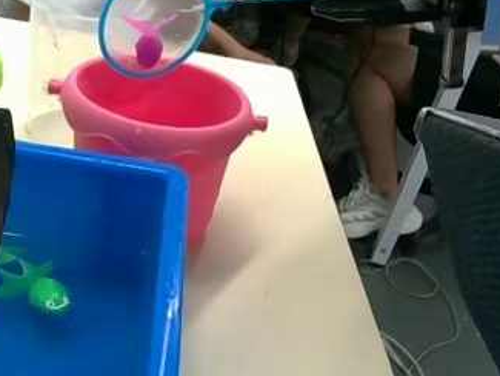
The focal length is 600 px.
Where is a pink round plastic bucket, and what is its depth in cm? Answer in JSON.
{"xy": [136, 125], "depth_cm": 31.0}
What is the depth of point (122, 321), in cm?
29.1
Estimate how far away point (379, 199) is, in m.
1.551
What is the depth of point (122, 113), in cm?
37.7
